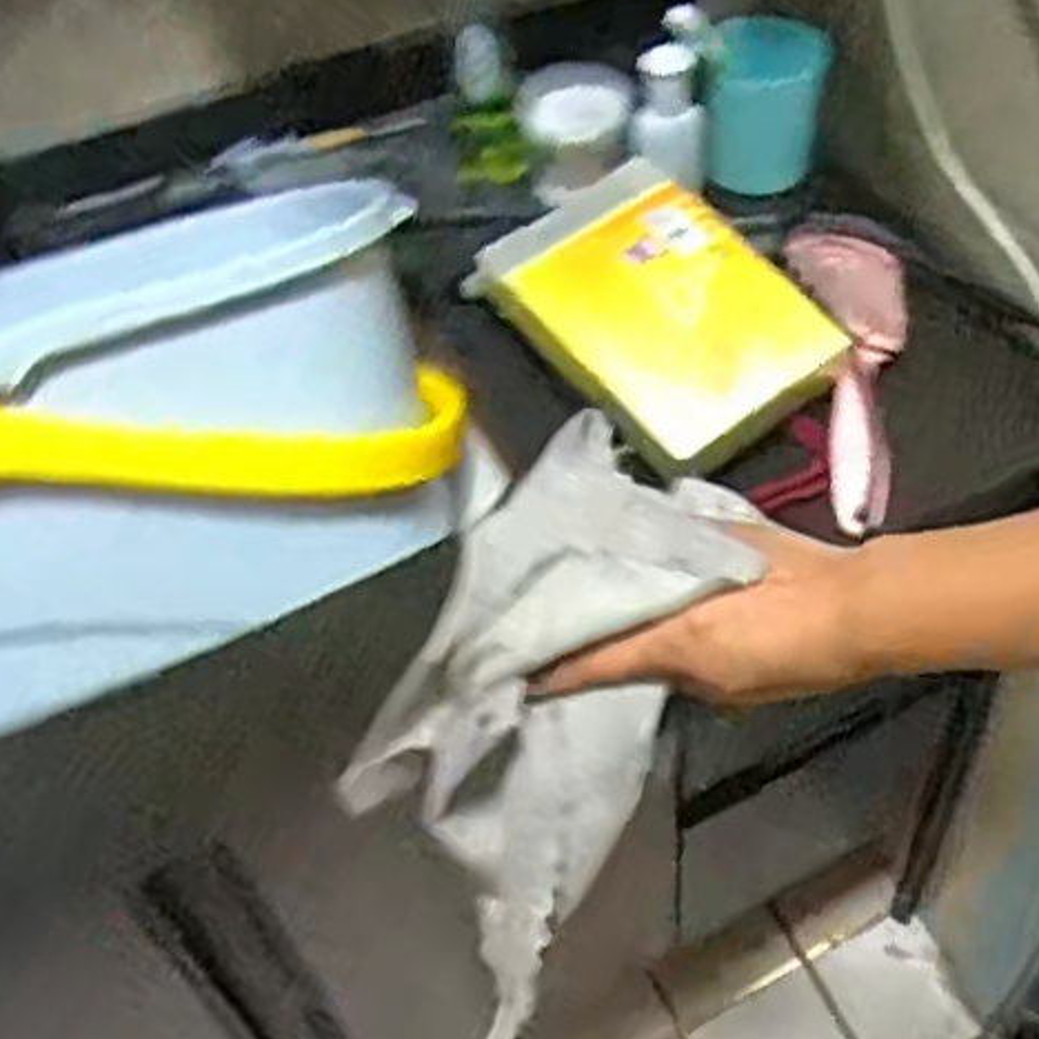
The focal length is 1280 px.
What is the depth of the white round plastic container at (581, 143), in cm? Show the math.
Endpoints: (558, 64), (558, 204)
Actual size ≈ 9.2 cm
Size in the image = 204 − 64 = 140 px
Depth = focal length × actual size / size in the image = 1280 × 9.2 / 140 = 84.1 cm
